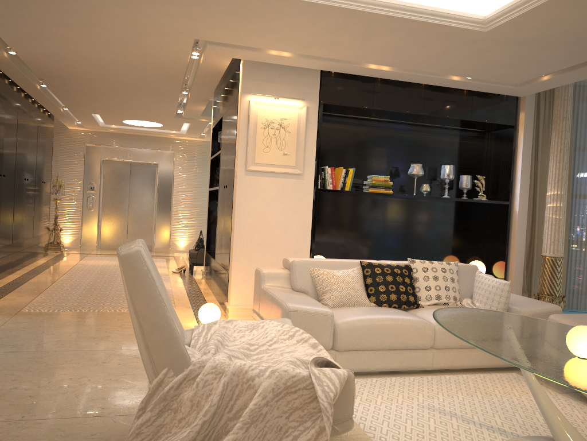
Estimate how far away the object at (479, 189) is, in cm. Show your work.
Edges: (480, 175), (479, 199)
True span ≈ 29.0 cm
Apparent span = √((480 − 479)² + (199 − 175)²) = 24 px
Focal length ≈ 510 px
Distance from the camera = focal length × true span ÷ apparent span = 510 × 29.0 ÷ 24 = 616.2 cm
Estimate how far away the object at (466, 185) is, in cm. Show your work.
Edges: (466, 175), (464, 198)
True span ≈ 29.7 cm
Apparent span = √((466 − 464)² + (198 − 175)²) = 23 px
Distance from the camera = focal length × true span ÷ apparent span = 510 × 29.7 ÷ 23 = 658.6 cm
